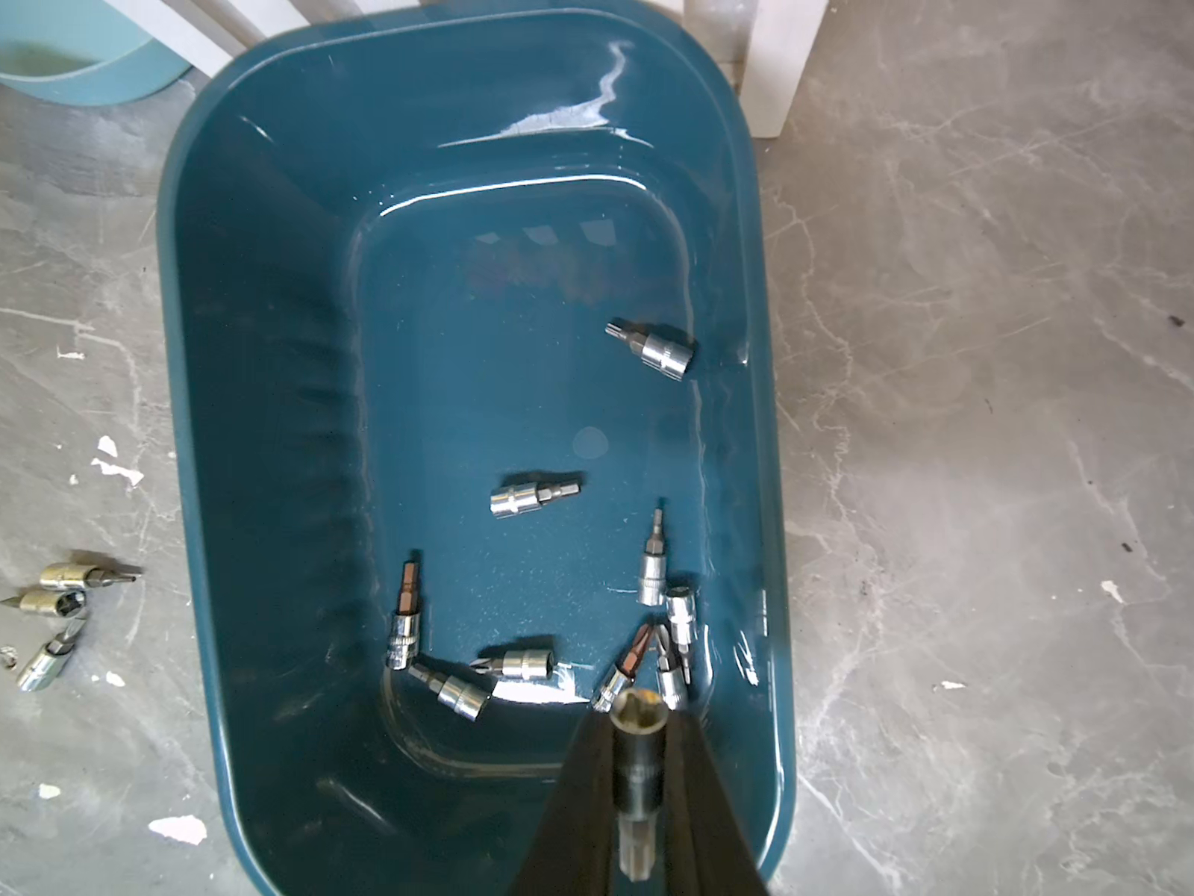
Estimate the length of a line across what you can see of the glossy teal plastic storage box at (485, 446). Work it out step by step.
True size ≈ 16.6 cm
Edges: (181, 469), (774, 426)
Size in pixels = sqrt((774 - 181)^2 + (469 - 426)^2) = 595 px
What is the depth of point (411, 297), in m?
0.200
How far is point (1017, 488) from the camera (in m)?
0.193
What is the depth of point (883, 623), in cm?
19.9
